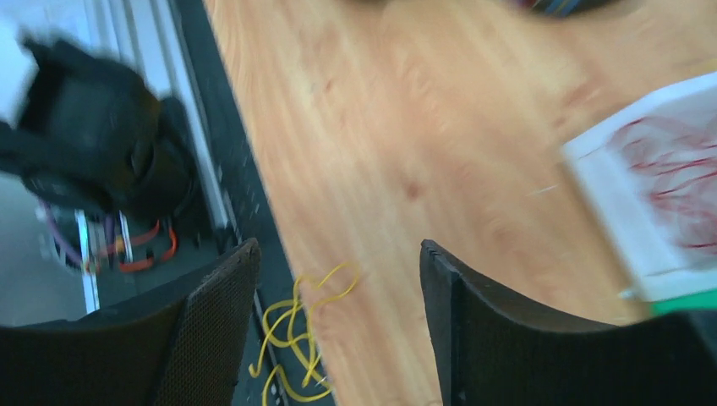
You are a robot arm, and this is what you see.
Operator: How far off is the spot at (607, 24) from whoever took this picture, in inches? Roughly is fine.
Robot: about 13 inches
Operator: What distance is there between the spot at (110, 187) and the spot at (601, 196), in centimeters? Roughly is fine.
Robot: about 32 centimeters
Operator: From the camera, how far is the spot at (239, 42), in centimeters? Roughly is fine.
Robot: about 37 centimeters
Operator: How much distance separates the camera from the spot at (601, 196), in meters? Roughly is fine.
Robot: about 0.25 meters
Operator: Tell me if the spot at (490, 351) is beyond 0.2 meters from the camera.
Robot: no
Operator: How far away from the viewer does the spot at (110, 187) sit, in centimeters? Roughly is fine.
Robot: about 20 centimeters
